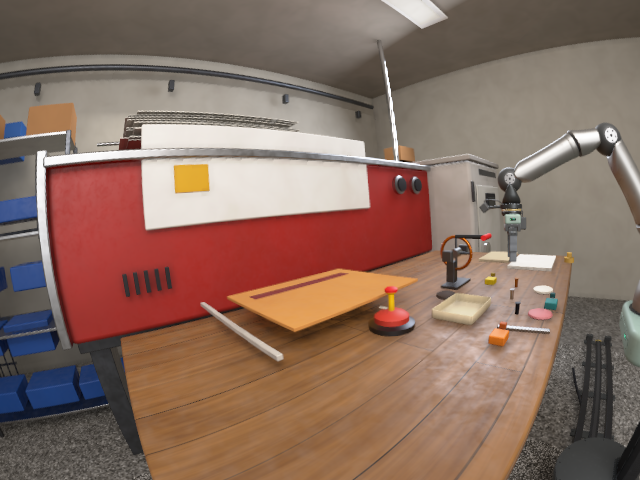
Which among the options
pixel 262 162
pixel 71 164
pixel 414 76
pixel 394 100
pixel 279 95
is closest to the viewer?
pixel 71 164

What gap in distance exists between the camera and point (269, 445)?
0.434 metres

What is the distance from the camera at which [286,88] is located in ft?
12.061

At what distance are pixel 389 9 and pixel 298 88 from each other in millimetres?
1646

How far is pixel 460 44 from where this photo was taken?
9.092ft

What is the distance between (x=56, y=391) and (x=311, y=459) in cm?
209.2

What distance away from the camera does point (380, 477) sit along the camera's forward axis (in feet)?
1.115

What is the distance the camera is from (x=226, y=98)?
3131mm

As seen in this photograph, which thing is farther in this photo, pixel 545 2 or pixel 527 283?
pixel 545 2

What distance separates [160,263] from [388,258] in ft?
5.304

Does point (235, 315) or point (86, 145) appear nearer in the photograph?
point (235, 315)

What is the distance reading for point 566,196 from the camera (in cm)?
269.3

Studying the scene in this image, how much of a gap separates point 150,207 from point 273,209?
638 mm

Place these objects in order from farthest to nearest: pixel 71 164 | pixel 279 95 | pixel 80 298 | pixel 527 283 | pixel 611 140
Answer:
pixel 279 95, pixel 527 283, pixel 80 298, pixel 71 164, pixel 611 140

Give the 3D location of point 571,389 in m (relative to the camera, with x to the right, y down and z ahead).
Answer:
(1.682, 1.000, 1.253)

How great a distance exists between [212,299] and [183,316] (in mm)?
168

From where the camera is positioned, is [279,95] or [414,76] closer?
[279,95]

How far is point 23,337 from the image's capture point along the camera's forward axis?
112.3 centimetres

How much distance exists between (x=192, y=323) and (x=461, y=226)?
2261 millimetres

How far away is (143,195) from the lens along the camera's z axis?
43.13 inches

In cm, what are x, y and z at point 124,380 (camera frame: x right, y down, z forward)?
(-115.8, 83.2, 132.0)

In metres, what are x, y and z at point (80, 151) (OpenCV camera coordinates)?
(-2.372, -0.876, 2.117)

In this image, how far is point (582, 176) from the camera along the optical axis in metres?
2.482
